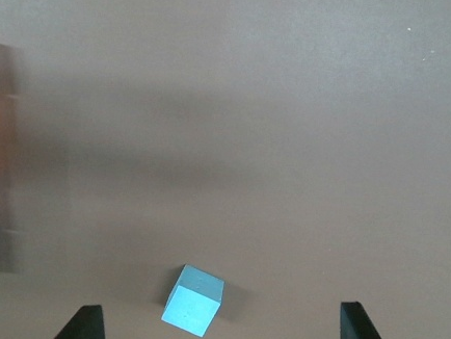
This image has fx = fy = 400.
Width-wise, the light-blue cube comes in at 6.6 cm.
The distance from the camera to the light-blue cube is 52.7 cm.
